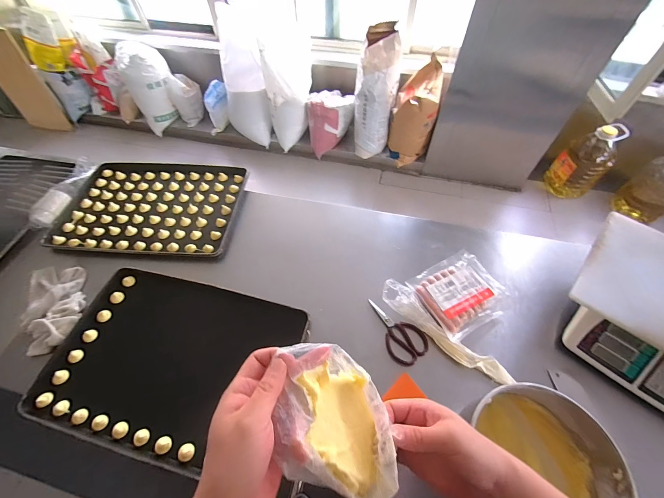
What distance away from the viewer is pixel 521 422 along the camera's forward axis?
1.829 ft

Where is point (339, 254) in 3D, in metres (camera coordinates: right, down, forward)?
(0.025, 0.020, 0.982)

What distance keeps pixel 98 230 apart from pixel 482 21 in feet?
6.724

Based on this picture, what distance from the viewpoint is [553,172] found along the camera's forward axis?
89.46 inches

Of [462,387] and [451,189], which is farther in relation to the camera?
[451,189]

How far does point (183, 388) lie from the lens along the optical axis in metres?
0.724

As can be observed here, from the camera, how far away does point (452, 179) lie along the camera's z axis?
92.97 inches

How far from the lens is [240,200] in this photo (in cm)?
105.0

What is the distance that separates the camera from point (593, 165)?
2182 millimetres

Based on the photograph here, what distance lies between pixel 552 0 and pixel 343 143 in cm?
143.8

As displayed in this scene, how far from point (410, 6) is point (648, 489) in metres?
2.516

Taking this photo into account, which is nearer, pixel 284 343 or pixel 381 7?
pixel 284 343

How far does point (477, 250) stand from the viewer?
0.981 m

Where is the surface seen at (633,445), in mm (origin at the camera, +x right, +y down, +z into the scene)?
(666, 435, 647)

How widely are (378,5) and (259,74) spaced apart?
0.943 m

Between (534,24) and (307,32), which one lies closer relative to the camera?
(534,24)

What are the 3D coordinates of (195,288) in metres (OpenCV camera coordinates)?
(-0.384, 0.110, 0.822)

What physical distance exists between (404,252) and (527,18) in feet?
5.115

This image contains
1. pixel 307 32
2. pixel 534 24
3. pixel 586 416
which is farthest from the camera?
pixel 307 32

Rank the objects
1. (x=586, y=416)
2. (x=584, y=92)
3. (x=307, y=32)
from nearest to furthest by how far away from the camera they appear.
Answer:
(x=586, y=416) → (x=584, y=92) → (x=307, y=32)

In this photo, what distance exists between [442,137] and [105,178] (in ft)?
6.657

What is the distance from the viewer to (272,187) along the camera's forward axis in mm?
2594

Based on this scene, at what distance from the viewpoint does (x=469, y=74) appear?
1.774m
